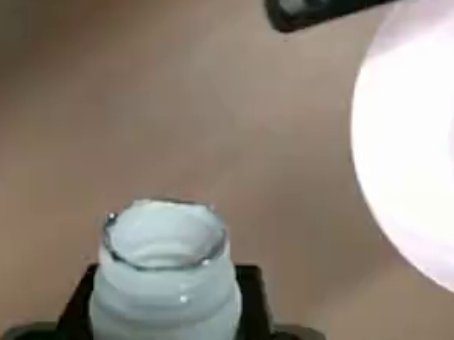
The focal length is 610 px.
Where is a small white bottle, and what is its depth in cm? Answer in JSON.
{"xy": [165, 297], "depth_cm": 11.7}
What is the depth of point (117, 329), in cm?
11.9
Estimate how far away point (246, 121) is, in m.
0.486
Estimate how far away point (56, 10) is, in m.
0.640
